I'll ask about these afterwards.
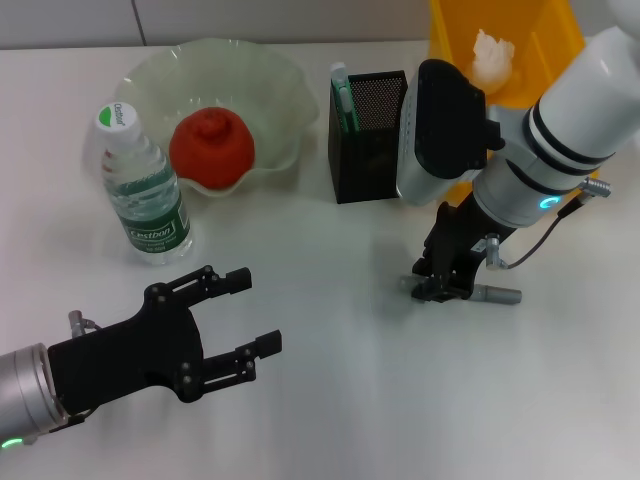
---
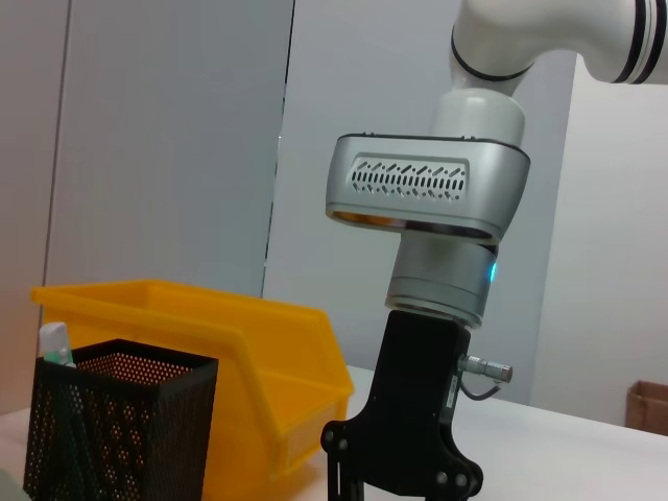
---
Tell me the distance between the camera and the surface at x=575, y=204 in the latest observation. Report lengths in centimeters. 259.4 centimeters
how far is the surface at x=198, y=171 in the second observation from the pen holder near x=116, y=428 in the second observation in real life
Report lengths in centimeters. 48.2 centimeters
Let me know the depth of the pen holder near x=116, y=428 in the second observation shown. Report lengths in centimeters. 31.9 centimeters
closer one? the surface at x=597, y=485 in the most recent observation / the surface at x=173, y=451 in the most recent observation The surface at x=173, y=451 in the most recent observation
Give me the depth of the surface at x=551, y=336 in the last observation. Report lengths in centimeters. 264.2 centimeters
